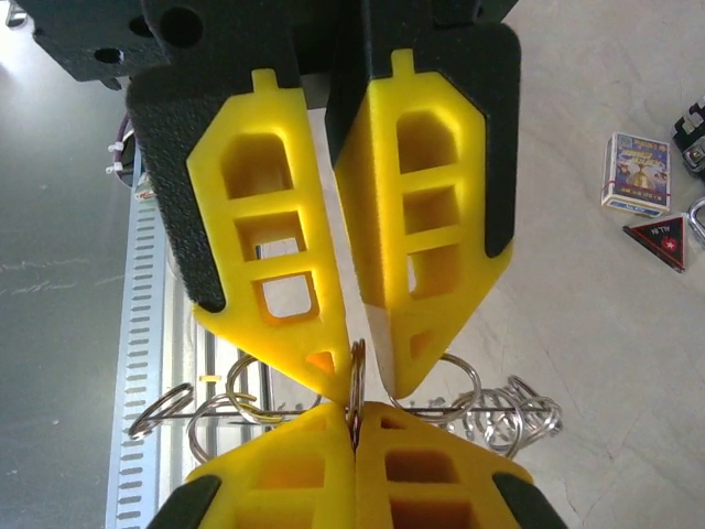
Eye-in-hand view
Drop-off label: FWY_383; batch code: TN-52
From the viewpoint of this shot, is the small card box at <637, 171> under 34 centimetres away? Reply YES or NO. NO
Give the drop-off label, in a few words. FWY_383
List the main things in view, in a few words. Yellow and black grippers, metal rings, thin rod, small card box, dark triangular object
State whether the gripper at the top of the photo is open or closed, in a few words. Slightly open
pixel <105, 380> further than 20 centimetres from cam
Reply YES or NO. YES
Going by depth from the camera, is pixel <464, 166> the nearer one relative to pixel <18, 152>? Reply YES or NO. YES
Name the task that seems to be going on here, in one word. Grasping
